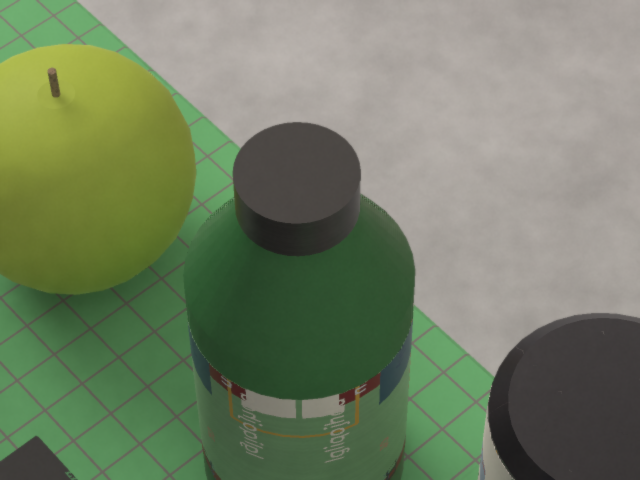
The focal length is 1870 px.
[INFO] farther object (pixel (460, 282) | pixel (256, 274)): pixel (460, 282)
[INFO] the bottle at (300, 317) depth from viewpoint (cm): 44.8
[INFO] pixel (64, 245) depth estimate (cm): 53.5
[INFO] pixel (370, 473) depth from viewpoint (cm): 50.8
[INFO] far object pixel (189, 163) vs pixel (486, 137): pixel (486, 137)
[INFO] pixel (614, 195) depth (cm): 138.2
